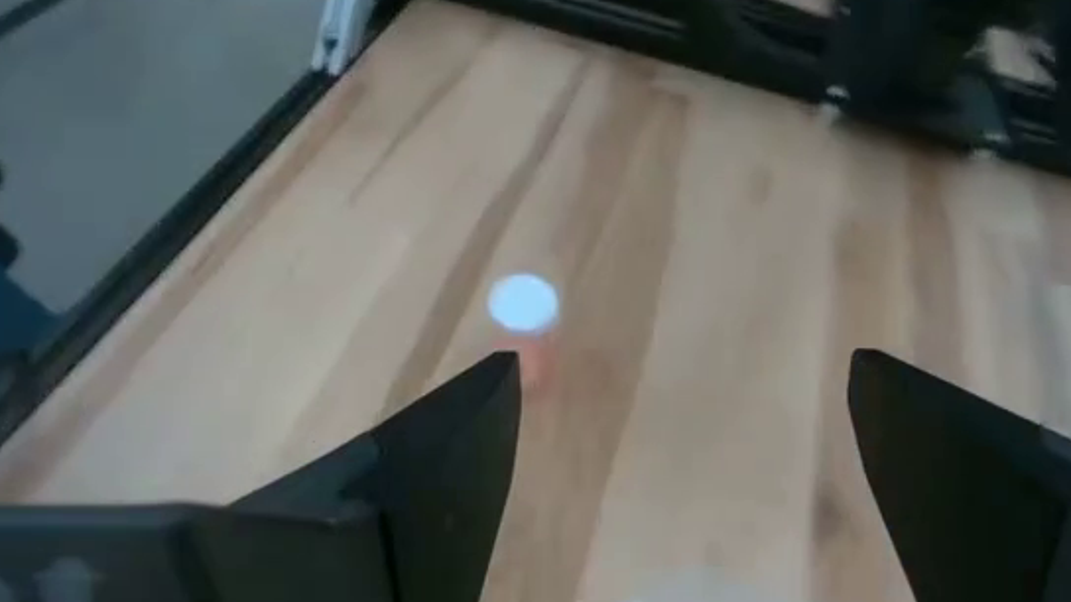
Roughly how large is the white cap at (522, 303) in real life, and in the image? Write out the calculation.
Physical size ≈ 2.7 cm
Edges: (487, 303), (558, 303)
Apparent size = 558 − 487 = 71 px
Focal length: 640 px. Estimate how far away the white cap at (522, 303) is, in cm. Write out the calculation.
Depth = focal length × physical size ÷ apparent size = 640 × 2.7 ÷ 71 = 24.3 cm
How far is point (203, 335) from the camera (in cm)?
28.6
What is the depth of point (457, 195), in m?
0.357
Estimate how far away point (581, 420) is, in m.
0.287
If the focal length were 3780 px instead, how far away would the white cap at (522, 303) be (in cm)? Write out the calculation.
Depth = focal length × physical size ÷ apparent size = 3780 × 2.7 ÷ 71 = 143.7 cm
